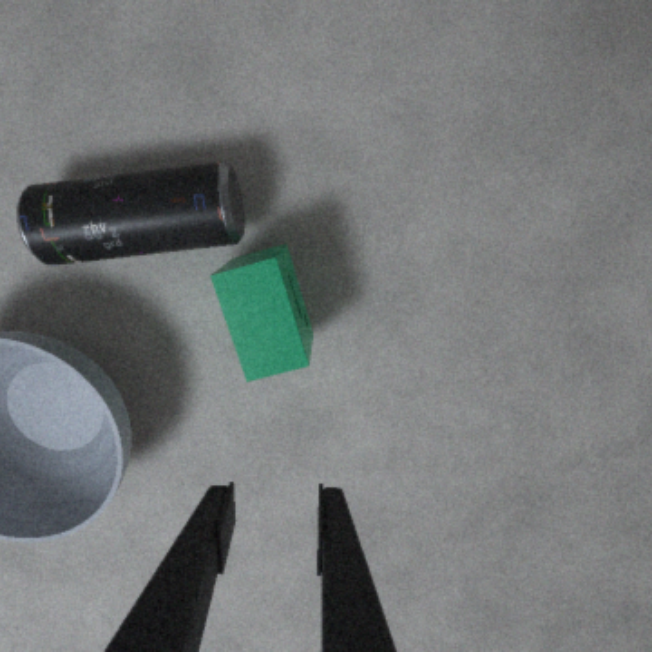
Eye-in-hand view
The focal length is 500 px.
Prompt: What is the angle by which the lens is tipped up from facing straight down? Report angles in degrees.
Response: 16

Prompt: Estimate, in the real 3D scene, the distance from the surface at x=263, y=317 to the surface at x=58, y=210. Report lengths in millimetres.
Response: 141

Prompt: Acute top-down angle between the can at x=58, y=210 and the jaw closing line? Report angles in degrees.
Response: 8

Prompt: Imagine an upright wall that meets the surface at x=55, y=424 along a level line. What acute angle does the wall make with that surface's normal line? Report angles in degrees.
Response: 0

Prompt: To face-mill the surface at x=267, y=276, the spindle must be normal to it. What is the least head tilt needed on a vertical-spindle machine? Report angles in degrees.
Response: 0

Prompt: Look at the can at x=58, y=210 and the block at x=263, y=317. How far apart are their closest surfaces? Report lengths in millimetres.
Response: 11

